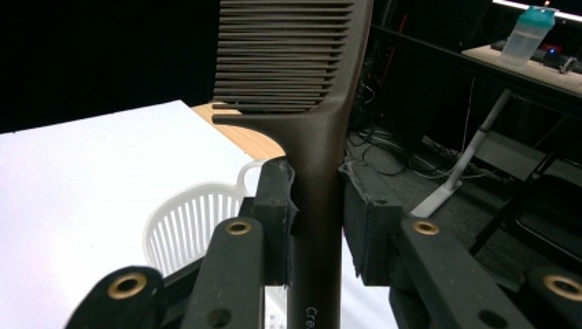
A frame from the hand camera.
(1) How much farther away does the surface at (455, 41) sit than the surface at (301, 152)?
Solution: Approximately 1250 millimetres.
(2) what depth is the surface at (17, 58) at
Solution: 517 millimetres.
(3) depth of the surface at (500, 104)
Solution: It's roughly 1283 millimetres from the lens.
